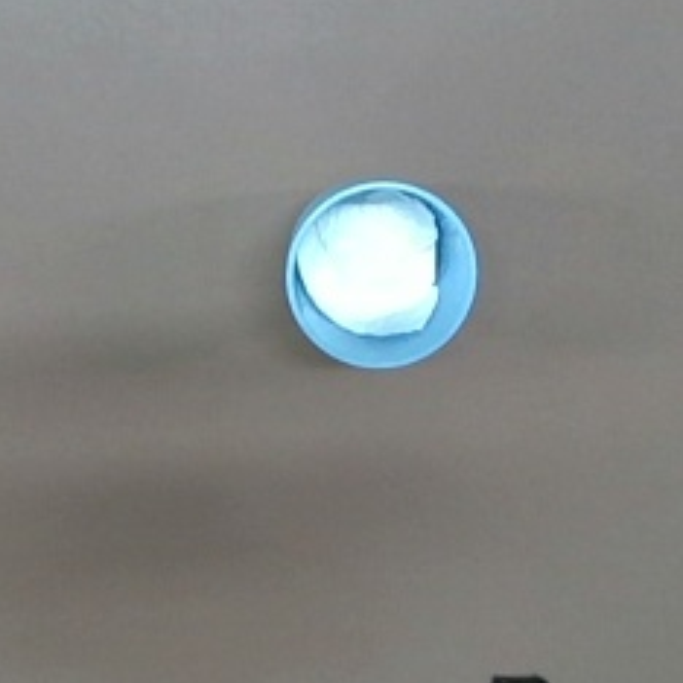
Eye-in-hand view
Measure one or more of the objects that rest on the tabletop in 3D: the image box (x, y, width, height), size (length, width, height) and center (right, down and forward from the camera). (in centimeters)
- small blue cup: [286, 181, 193, 187]; [8.3, 8.1, 6.7]; [1.6, -3.4, 54.1] cm

